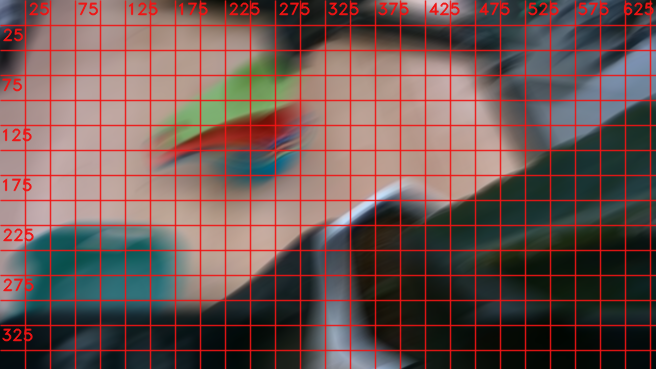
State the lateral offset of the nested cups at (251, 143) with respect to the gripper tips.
8.4 centimeters left
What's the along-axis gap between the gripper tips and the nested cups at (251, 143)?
21.7 centimeters
